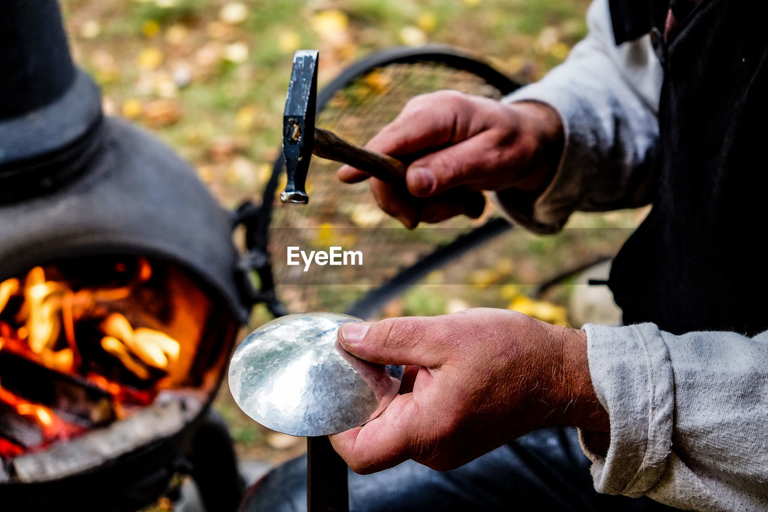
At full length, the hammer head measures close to 10 centimetres.
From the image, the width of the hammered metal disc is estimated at 10 centimetres.
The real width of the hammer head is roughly 2 centimetres.
